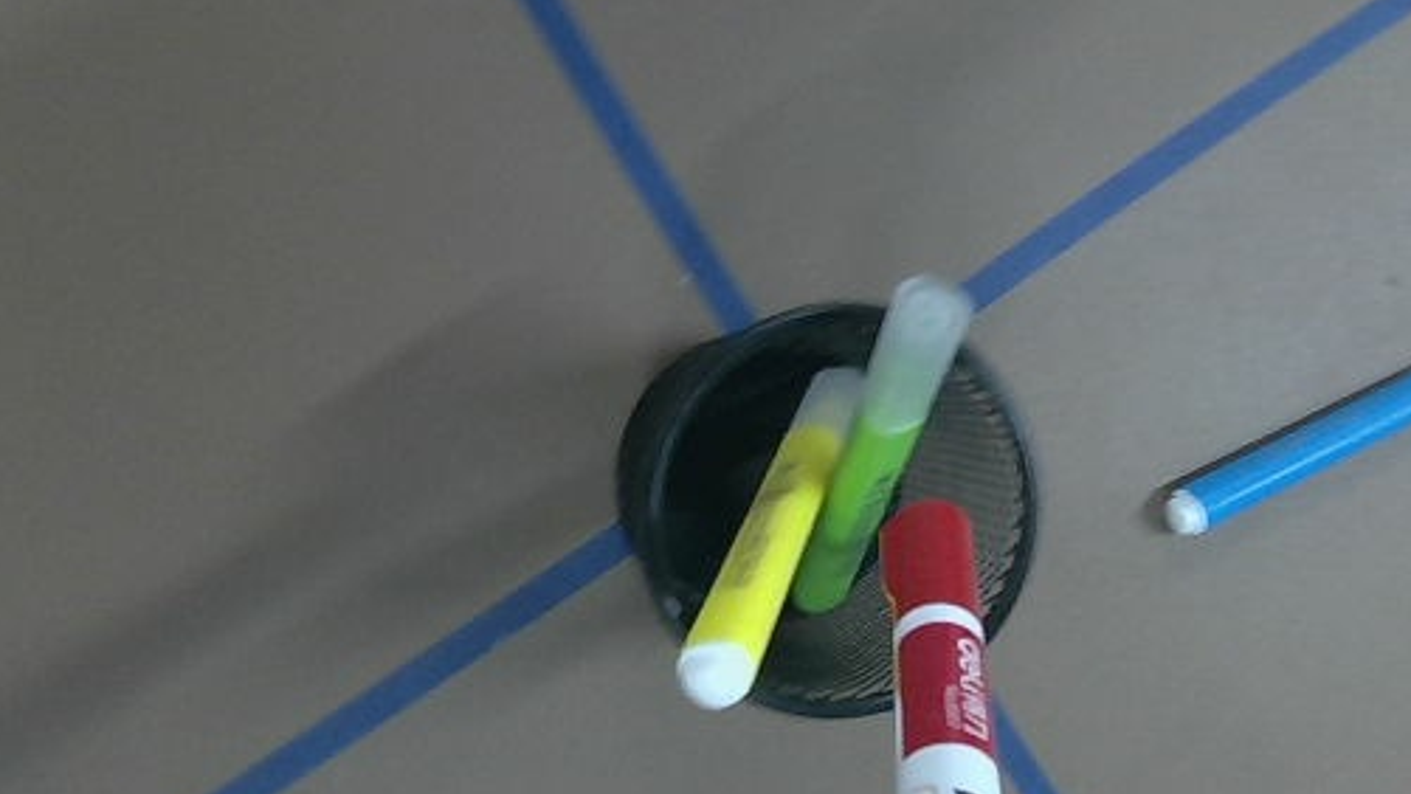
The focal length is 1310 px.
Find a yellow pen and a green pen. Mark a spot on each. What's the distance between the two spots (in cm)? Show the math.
Yellow pen: pixel (719, 663), depth ~ 25.4 cm
Green pen: pixel (930, 311), depth ~ 25.5 cm
Gap across the image ~ 8.0 cm
Depth gap = 25.5 - 25.4 = 0.1 cm
Straight-line distance = sqrt(gap across the image**2 + depth gap**2) = sqrt(8.0**2 + 0.1**2) = 8.0 cm
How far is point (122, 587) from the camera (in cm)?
33.9
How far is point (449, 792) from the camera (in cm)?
36.8
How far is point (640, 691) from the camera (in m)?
0.383
